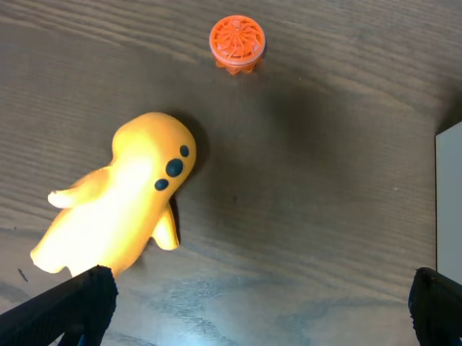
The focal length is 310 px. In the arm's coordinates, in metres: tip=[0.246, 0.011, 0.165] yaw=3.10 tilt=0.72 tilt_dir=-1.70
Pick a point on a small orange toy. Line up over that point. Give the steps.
Small orange toy: pixel (236, 42)
Going straight down, the gripper lands at: (240, 265)
Offset right in the image ≈ -0.010 m
Offset up in the image ≈ 0.198 m
Image right, in the arm's axes = (cos(yaw), sin(yaw)) = (cos(3.10), sin(3.10)) = (-0.999, 0.042)
Image up, in the arm's axes = (-sin(yaw), cos(yaw)) = (-0.042, -0.999)
Move = offset right × image right + offset up × image up = -0.010 × (-0.999, 0.042) + 0.198 × (-0.042, -0.999) = (0.002, -0.198) m
New position = tip + move = (0.246, 0.011) + (0.002, -0.198) = (0.248, -0.187) m
Length of the move = √(0.002² + (-0.198)²) = 0.198 m
Lined up already (within 0.02 m)? 0.198 ≥ 0.02, so no
